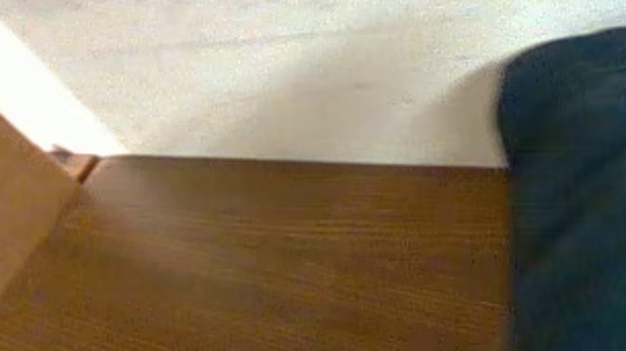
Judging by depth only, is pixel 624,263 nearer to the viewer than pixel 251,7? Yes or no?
Yes
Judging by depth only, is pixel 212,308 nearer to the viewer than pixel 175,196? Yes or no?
Yes
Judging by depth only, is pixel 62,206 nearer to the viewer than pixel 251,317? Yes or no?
No
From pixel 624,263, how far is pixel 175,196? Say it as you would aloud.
Thirty-two centimetres
